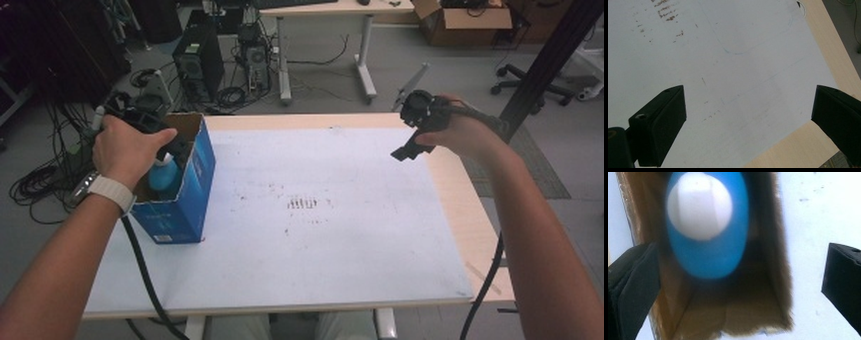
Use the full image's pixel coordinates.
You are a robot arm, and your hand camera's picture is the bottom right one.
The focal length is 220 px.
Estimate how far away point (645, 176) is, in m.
0.17
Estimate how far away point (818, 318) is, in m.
0.31
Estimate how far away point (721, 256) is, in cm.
13.2
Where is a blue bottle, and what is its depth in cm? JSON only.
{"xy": [707, 216], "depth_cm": 10.5}
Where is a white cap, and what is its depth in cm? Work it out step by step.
Location: (699, 205)
Opposite edges: (673, 188), (727, 225)
Size in pixels = sqrt((727 - 673)^2 + (225 - 188)^2) = 65 px
Physical size: about 3.2 cm
Distance = focal length * physical size / size in pixels = 220 * 3.2 / 65 = 10.8 cm
